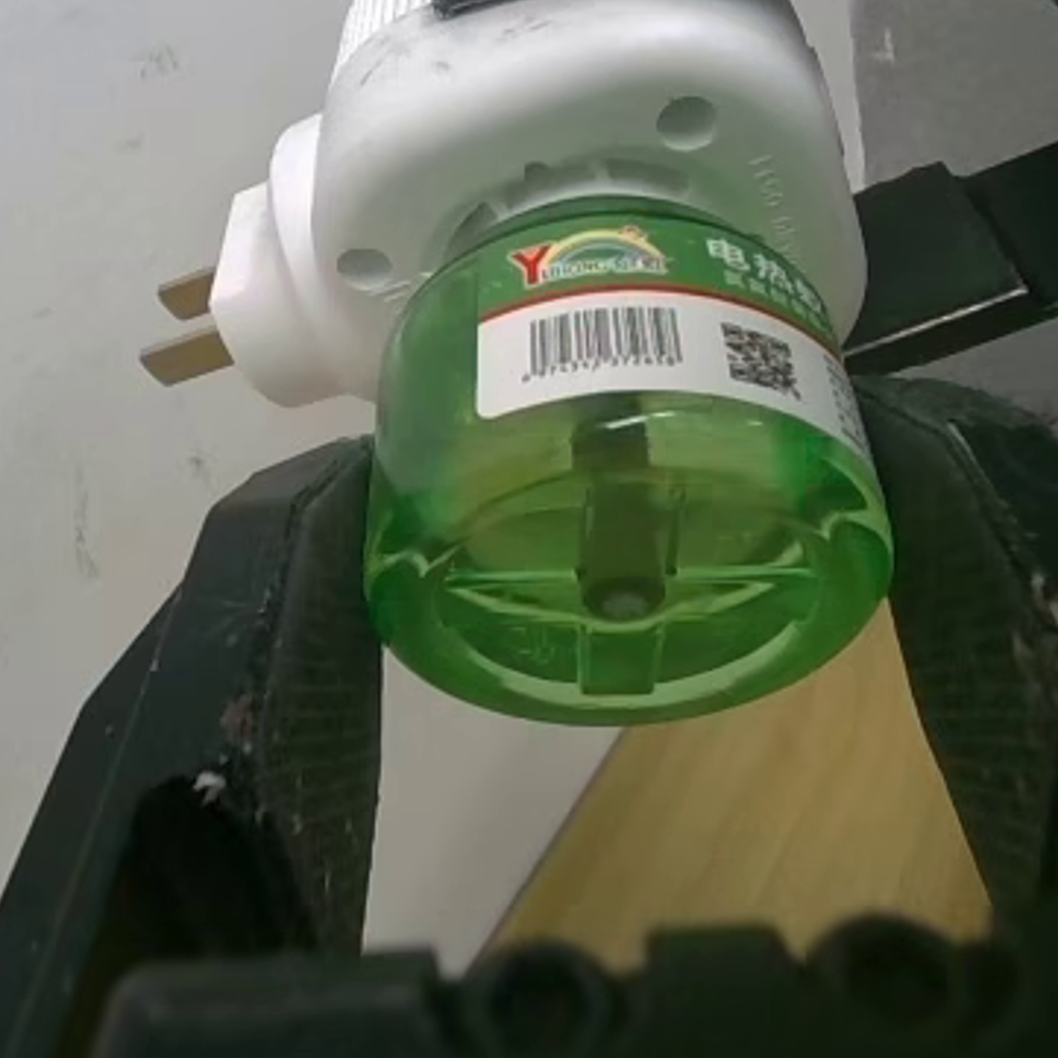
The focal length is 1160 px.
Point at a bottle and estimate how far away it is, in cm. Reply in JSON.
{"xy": [631, 529], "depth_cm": 8.5}
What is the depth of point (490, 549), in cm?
8.6
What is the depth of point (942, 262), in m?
0.14
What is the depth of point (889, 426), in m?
0.09
